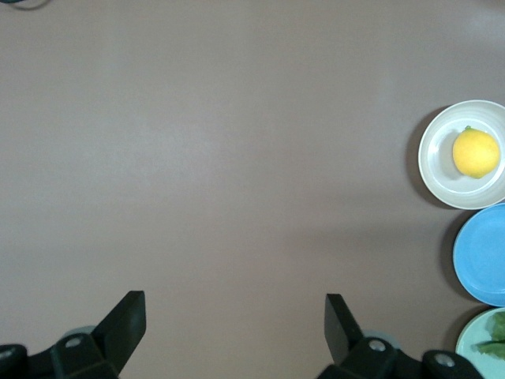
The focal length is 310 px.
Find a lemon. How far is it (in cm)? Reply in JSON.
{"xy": [476, 150], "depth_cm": 51.3}
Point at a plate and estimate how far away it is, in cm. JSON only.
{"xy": [461, 191], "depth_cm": 56.7}
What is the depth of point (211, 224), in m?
0.597
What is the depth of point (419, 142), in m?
0.575
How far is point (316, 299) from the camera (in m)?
0.603
